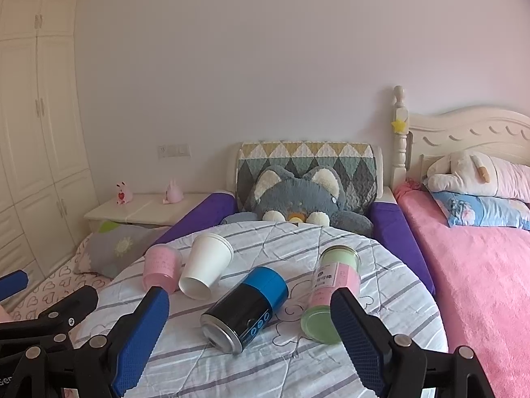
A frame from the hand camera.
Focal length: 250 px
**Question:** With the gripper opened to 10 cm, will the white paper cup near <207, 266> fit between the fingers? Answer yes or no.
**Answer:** Yes.

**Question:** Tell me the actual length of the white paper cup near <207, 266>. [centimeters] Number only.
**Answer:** 10.9

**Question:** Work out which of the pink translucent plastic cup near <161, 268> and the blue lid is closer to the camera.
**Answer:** blue lid

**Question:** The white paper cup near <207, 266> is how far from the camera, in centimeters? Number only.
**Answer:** 36.8

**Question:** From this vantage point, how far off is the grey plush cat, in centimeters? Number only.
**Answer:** 98.8

